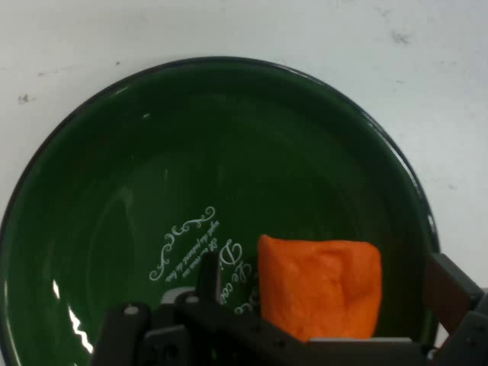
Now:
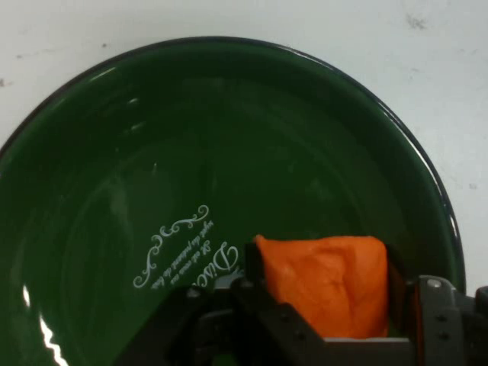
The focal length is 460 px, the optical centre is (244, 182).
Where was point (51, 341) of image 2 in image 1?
[79, 329]
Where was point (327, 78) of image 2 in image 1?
[318, 93]
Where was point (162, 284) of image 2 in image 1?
[174, 277]
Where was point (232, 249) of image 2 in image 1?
[236, 246]
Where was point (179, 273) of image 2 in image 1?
[190, 267]
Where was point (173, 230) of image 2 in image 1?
[183, 229]
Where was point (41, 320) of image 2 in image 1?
[70, 310]
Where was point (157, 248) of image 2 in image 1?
[170, 245]
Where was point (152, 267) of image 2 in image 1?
[165, 262]
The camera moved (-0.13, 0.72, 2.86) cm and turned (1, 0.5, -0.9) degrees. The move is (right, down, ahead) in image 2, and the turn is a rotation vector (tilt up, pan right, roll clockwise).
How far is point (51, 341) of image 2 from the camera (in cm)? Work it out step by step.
In image 1: (79, 329)
Lens distortion: small
With the camera's turn undone = (79, 329) rotated by (-1, -0.5, 0.9) degrees = (71, 336)
Parallax in x = 71 − 51 = 20 px
Pixels from centre = 71 − 244 = -173 px
Depth = (focal length × move right − pixels from centre × move ahead) ÷ parallax = (460 × (-0.13) − (-173) × 2.86) ÷ 20 = (-59.8 − (-494.78)) ÷ 20 = 434.98 ÷ 20 = 21.7 cm
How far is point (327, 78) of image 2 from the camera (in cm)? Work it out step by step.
In image 1: (318, 93)
Lens distortion: small
With the camera's turn undone = (318, 93) rotated by (-1, -0.5, 0.9) degrees = (315, 103)
Parallax in y = 103 − 78 = 25 px
Pixels from centre = 103 − 182 = -79 px
Depth = (focal length × move down − pixels from centre × move ahead) ÷ parallax = (460 × 0.72 − (-79) × 2.86) ÷ 25 = (331.2 − (-225.94)) ÷ 25 = 557.14 ÷ 25 = 22.3 cm
